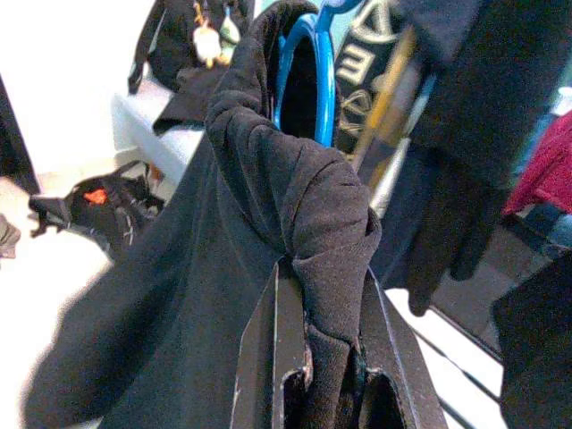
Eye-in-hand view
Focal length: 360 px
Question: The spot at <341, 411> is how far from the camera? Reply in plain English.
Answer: 67 mm or so.

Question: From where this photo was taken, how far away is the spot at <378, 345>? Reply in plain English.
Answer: Roughly 66 mm from the viewpoint.

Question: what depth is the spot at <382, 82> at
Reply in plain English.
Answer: Estimated at 397 mm.

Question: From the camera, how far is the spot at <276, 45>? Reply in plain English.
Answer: About 170 mm from the camera.

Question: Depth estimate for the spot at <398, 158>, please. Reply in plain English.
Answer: Around 432 mm.

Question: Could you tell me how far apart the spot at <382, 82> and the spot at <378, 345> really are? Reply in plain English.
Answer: Best guess: 380 mm.

